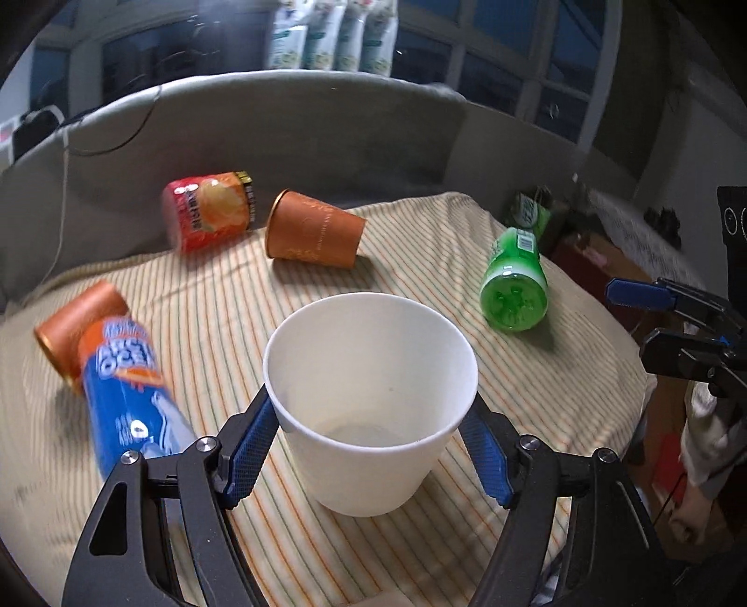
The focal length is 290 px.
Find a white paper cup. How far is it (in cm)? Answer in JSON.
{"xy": [372, 378], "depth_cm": 14.2}
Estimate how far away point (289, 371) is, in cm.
11.1
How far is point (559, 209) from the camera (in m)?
0.674
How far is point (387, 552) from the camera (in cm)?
11.9
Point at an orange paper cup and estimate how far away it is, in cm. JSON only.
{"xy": [309, 230], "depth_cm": 24.6}
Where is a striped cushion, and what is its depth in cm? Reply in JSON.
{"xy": [572, 388], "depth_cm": 21.1}
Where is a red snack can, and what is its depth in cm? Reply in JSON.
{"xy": [206, 209], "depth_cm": 24.9}
